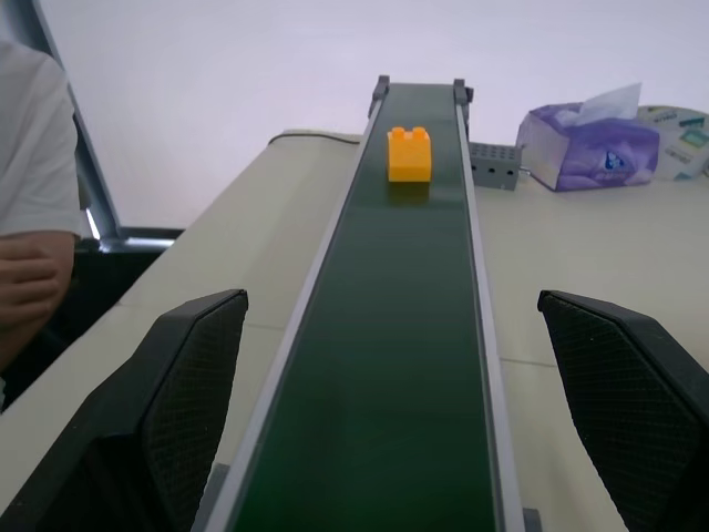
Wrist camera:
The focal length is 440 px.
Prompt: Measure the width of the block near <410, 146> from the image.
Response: 2.9 centimetres.

